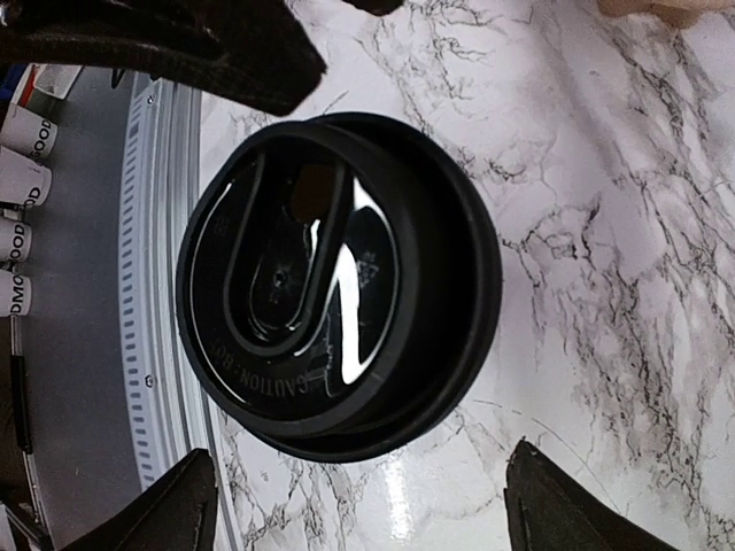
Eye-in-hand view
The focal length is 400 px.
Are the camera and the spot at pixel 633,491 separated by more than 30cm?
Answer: Nope
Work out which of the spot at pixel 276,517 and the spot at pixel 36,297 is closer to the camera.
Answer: spot at pixel 276,517
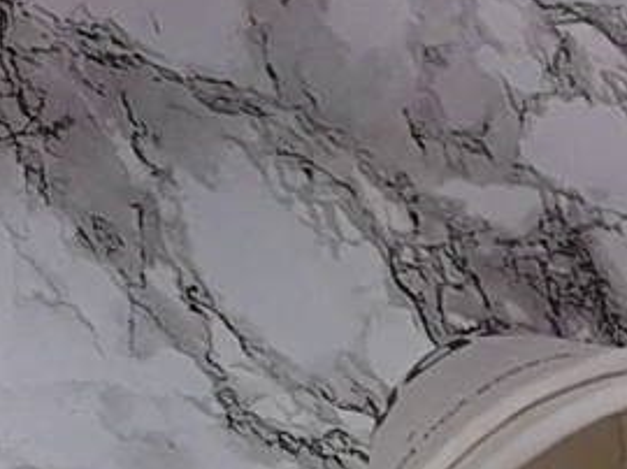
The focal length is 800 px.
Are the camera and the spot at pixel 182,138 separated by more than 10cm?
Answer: Yep
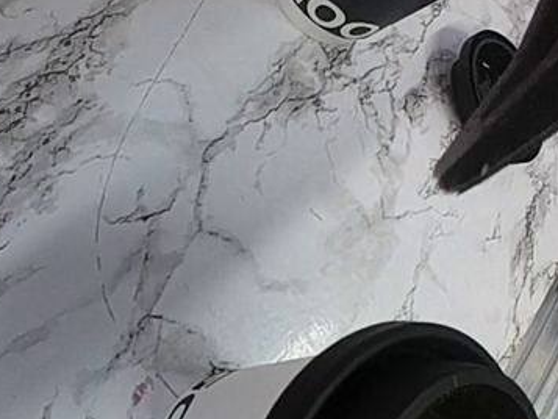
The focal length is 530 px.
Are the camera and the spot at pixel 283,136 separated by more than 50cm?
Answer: Nope
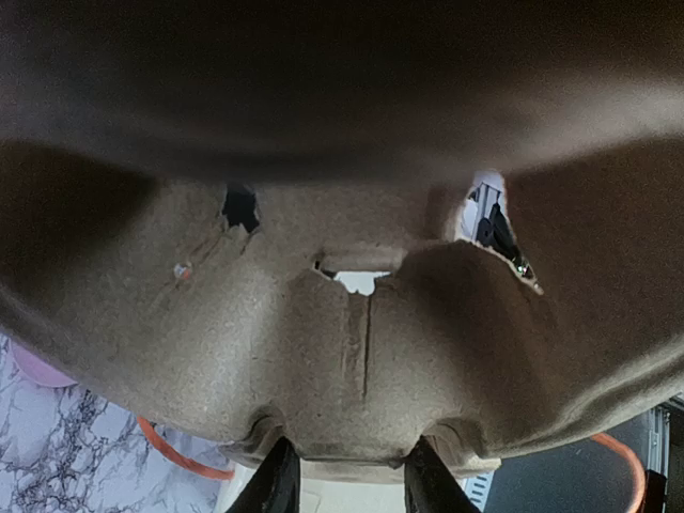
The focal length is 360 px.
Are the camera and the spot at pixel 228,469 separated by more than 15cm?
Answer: Yep
